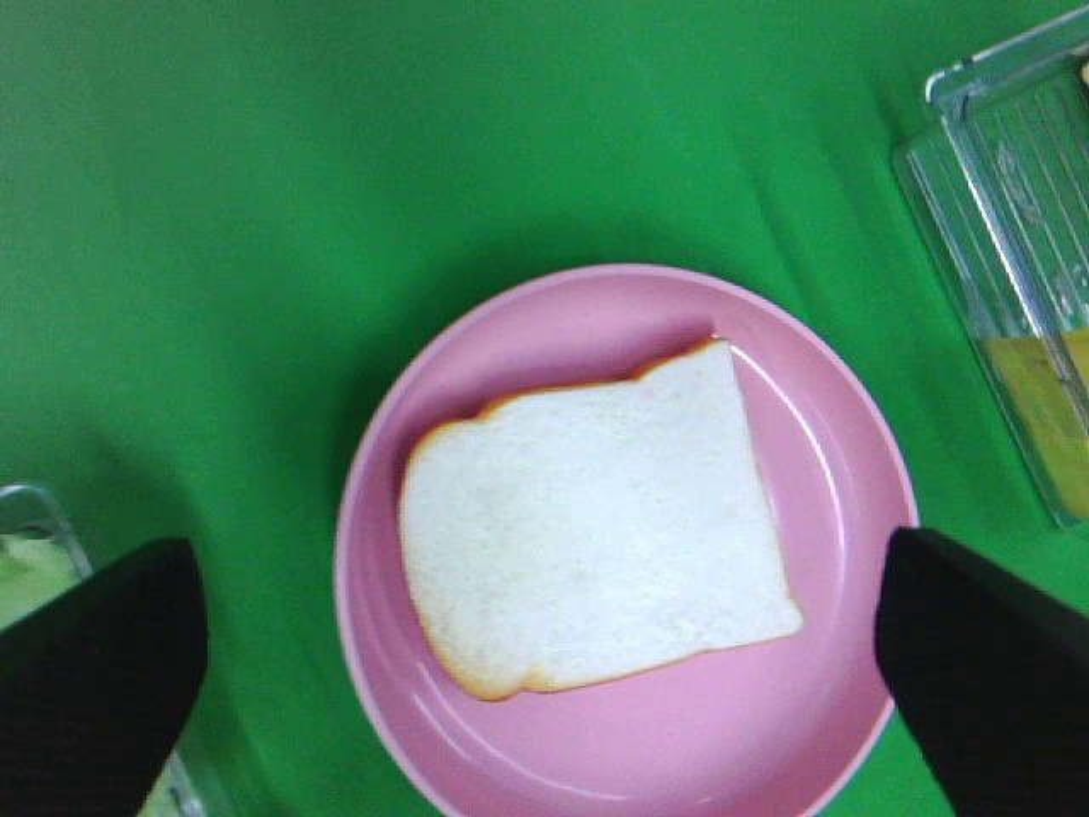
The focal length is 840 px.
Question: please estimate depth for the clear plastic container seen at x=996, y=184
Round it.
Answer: 12 in

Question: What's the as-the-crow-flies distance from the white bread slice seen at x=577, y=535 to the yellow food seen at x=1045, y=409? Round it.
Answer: 7 in

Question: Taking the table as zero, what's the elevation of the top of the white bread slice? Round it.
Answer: 1 in

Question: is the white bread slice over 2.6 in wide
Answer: Yes

